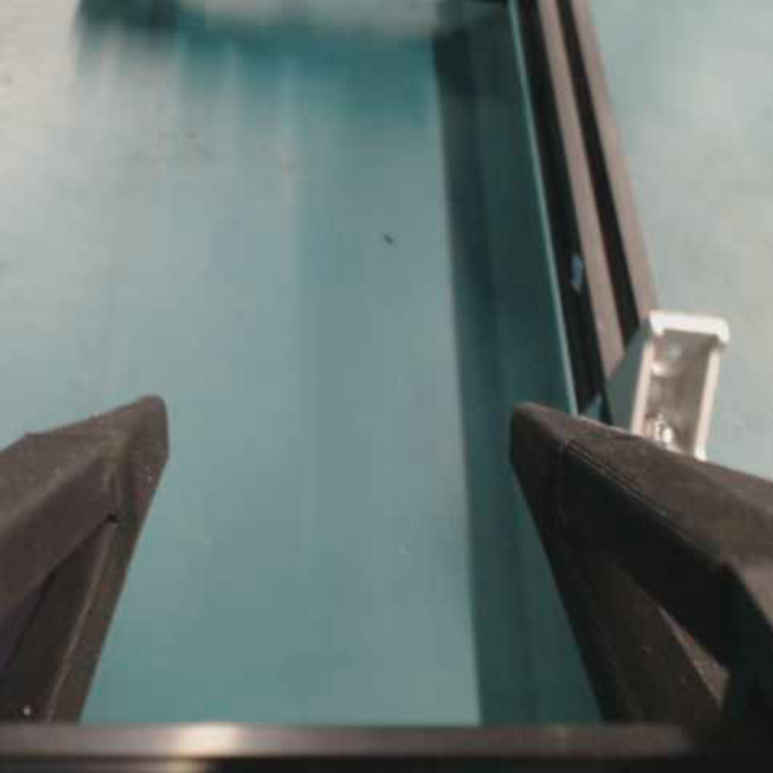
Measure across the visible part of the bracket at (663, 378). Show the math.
Physical size: about 2.2 cm
Opposite edges: (617, 368), (715, 389)
Apparent size = sqrt((715 - 617)^2 + (389 - 368)^2) = 100 px
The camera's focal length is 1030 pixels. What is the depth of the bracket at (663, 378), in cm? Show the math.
Distance from the camera = focal length * physical size / apparent size = 1030 * 2.2 / 100 = 22.7 cm
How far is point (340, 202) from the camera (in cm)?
33.4
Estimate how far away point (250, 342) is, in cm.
29.2
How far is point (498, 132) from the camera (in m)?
0.368
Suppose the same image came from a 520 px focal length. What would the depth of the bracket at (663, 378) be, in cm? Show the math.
Distance from the camera = focal length * physical size / apparent size = 520 * 2.2 / 100 = 11.4 cm
